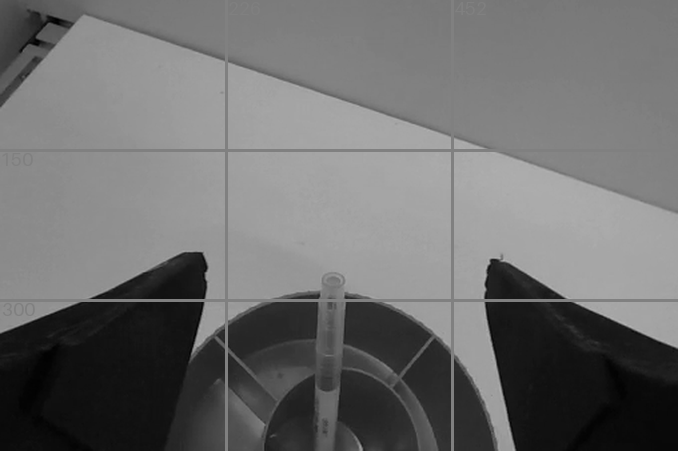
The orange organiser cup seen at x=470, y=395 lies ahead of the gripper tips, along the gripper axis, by 0.8 cm.
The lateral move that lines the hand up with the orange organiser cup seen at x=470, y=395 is 5.6 cm right.
